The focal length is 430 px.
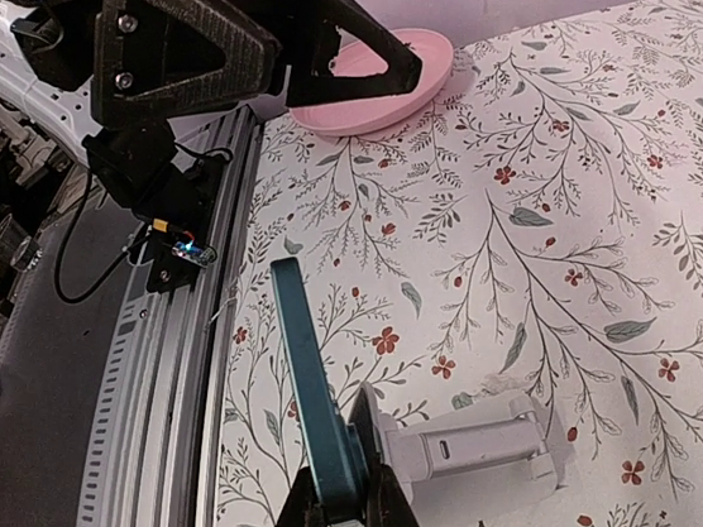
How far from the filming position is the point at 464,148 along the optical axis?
1.190 ft

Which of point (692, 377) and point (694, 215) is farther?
point (694, 215)

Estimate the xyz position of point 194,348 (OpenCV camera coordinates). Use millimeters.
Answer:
(-139, 75, 359)

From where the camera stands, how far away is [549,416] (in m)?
0.22

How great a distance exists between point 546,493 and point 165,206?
1.383 feet

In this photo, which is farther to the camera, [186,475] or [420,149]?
[420,149]

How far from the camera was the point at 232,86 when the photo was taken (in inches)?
4.43

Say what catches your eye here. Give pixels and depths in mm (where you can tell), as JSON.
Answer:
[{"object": "white phone stand", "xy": [472, 446], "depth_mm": 180}, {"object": "dark teal phone", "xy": [311, 379], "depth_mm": 89}, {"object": "pink plate", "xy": [431, 73]}]

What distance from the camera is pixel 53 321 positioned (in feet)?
1.65

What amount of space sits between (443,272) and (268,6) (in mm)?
206

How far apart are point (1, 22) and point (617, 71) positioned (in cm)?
54.0

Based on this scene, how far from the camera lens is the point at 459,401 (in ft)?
0.80

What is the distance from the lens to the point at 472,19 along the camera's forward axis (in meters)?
0.50

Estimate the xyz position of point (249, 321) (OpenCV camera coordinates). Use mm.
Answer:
(-85, 49, 351)

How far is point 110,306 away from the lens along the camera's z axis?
0.45m

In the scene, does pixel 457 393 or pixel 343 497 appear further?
pixel 457 393

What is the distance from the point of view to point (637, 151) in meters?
0.28
